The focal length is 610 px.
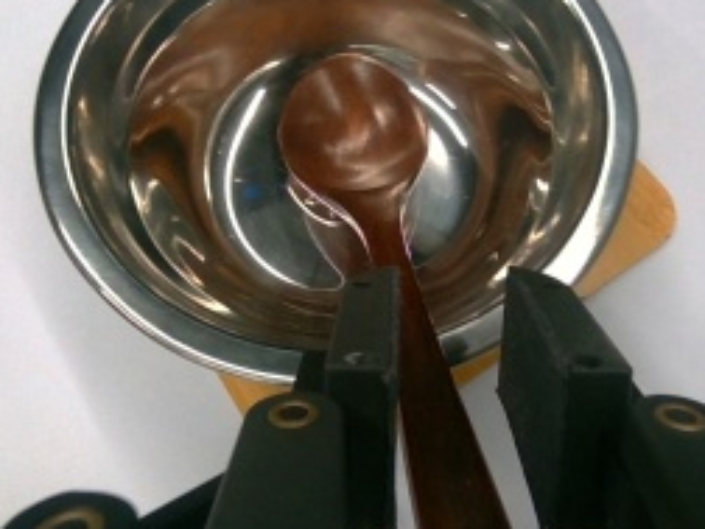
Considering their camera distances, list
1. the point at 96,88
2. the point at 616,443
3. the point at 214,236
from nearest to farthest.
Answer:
1. the point at 616,443
2. the point at 96,88
3. the point at 214,236

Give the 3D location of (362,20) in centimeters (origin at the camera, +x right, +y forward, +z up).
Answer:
(0.3, 18.1, 7.2)

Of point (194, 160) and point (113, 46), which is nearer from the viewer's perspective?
point (113, 46)

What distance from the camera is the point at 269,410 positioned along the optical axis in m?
0.070

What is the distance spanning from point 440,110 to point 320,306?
6.9cm

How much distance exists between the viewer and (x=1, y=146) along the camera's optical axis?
0.643 ft

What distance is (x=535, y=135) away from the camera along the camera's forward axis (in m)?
0.159

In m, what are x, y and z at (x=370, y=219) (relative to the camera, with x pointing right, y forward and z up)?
(0.005, 0.165, 0.012)

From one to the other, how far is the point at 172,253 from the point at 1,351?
0.065m

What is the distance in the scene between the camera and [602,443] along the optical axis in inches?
2.78

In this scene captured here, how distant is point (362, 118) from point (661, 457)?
13.0cm

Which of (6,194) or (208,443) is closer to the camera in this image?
(208,443)

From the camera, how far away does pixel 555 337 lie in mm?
77

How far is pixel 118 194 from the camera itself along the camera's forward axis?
0.147 meters

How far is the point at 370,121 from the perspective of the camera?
171 mm

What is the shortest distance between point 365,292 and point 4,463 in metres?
0.126

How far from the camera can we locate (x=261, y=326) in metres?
0.120

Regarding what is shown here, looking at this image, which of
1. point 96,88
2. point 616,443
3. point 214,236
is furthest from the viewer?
point 214,236

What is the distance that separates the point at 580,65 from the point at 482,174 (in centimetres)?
3.9

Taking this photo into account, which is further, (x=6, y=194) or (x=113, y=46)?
(x=6, y=194)

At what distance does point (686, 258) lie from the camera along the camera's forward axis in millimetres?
178

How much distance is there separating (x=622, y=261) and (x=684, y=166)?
1.70 inches

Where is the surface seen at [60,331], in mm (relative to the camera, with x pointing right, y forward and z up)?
(-82, 175, -19)
